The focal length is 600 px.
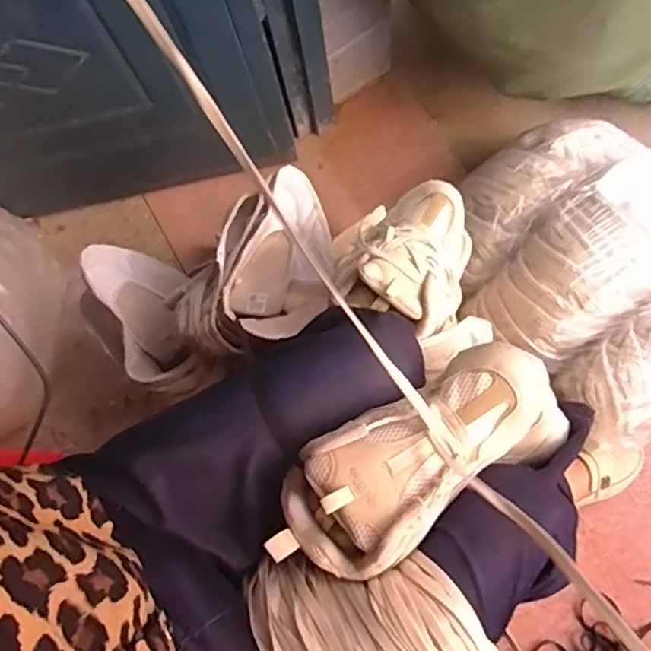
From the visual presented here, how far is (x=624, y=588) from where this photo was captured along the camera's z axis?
83.7 cm

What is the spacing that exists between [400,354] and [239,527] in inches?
7.44

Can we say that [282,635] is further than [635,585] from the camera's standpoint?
No

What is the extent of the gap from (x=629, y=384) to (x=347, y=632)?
0.520 m

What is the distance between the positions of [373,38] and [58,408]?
2.532 ft

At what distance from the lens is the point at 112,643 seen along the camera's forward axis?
0.890ft

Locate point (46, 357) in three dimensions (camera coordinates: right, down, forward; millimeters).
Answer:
(-439, 50, 945)

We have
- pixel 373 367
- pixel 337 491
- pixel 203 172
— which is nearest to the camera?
pixel 337 491

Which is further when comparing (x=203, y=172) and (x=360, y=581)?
(x=203, y=172)

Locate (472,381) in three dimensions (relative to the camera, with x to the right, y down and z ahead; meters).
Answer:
(0.112, 0.043, 0.458)

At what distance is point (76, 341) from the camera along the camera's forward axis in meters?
0.990

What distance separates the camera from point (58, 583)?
0.851ft

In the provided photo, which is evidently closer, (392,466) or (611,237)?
(392,466)

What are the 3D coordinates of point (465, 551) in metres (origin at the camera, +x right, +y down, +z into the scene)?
(0.106, 0.170, 0.452)

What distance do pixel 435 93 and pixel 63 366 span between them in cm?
77.6

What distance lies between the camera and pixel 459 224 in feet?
2.294

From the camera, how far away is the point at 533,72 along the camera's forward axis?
77.7 centimetres

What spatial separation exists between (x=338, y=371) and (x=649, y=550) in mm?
645

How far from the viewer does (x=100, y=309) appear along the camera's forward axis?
814 mm

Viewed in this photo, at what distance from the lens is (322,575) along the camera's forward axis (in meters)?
0.468

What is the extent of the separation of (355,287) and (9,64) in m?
0.477

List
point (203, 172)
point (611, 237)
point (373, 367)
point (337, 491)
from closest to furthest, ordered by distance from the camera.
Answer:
point (337, 491) < point (373, 367) < point (611, 237) < point (203, 172)

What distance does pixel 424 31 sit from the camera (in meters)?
1.018
